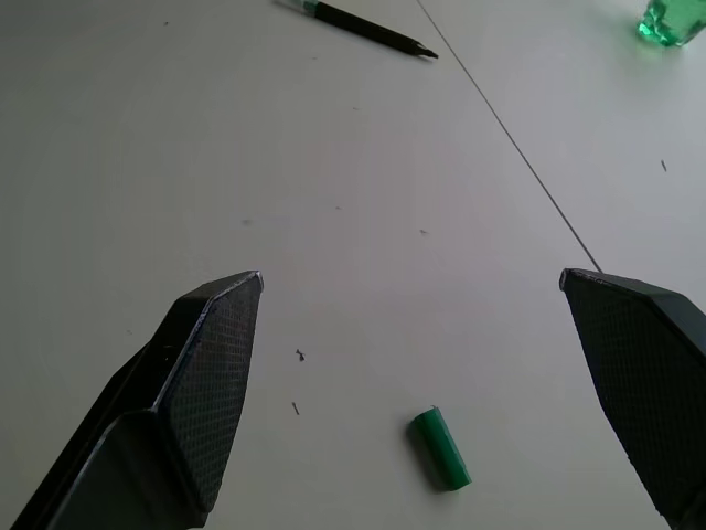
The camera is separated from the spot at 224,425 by 3.1 inches.
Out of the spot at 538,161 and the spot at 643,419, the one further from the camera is the spot at 538,161.
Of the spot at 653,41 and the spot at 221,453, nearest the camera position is the spot at 221,453.
